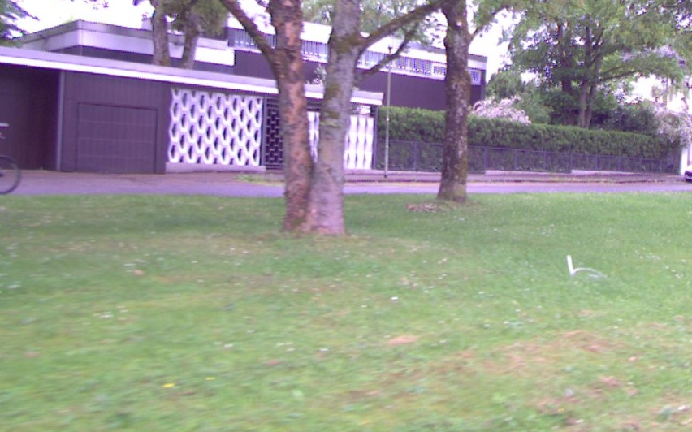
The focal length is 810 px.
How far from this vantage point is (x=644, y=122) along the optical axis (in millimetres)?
44481

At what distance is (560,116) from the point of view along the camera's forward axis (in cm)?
4410

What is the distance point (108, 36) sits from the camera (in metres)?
31.6

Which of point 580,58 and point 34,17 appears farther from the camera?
point 580,58

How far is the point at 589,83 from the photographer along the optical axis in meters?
44.6

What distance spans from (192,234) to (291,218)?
45.2 inches

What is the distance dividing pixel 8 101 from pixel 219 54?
10.1 meters

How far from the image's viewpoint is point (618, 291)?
716 cm

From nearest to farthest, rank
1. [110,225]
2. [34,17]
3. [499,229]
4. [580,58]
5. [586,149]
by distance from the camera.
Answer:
1. [110,225]
2. [499,229]
3. [34,17]
4. [586,149]
5. [580,58]

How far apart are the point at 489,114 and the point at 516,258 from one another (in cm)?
2793

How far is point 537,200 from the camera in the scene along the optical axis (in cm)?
1676

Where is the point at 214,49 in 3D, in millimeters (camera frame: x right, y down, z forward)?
(-5298, -6623, 34071)

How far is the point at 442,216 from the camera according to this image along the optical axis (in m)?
13.6

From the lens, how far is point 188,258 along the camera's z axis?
26.7 feet

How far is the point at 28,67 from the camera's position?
25.7 m

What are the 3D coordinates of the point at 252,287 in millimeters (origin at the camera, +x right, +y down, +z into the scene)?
(-735, 554, 6785)

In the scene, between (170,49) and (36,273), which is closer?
(36,273)

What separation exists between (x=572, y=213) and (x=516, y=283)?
7.68m

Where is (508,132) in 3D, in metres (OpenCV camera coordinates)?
(7.46, -3.67, 36.16)

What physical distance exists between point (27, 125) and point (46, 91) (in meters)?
1.15

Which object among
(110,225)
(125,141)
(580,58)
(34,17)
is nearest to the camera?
(110,225)

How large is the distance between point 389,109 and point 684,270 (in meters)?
23.9

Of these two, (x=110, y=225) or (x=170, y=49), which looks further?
(x=170, y=49)
